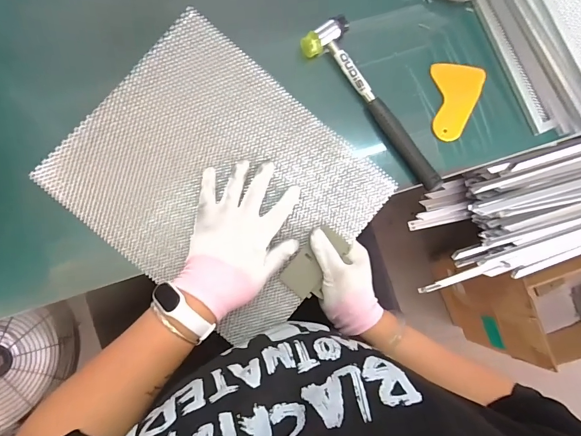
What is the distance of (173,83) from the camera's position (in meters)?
0.428

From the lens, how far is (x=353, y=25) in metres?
1.040

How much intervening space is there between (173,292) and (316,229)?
0.566 ft

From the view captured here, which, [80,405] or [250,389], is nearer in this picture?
[250,389]

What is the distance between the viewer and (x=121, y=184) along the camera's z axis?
41.7 centimetres

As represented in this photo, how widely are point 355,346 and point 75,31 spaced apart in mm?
821

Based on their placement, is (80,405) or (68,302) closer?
(80,405)

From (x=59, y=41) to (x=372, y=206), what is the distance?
734mm

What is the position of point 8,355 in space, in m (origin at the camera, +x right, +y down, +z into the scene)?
(-0.664, 0.323, 0.801)

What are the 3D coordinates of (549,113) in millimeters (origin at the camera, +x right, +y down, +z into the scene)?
(328, -133, 478)

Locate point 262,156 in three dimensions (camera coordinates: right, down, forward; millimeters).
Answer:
(-34, -74, 436)

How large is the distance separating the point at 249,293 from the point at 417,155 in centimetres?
26.1

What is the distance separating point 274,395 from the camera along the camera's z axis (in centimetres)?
27.1

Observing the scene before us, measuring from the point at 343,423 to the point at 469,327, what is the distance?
873 mm

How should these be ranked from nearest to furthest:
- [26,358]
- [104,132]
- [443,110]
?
[104,132] < [443,110] < [26,358]

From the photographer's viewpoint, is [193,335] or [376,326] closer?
[193,335]

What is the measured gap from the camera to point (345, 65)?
44.9cm

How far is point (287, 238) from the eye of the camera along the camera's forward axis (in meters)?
0.429

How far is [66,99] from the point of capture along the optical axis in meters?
0.800

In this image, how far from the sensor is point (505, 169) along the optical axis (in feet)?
1.905

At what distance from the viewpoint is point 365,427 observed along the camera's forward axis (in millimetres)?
246

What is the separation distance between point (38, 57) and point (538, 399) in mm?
1002

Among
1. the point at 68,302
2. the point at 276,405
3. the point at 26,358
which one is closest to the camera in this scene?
the point at 276,405
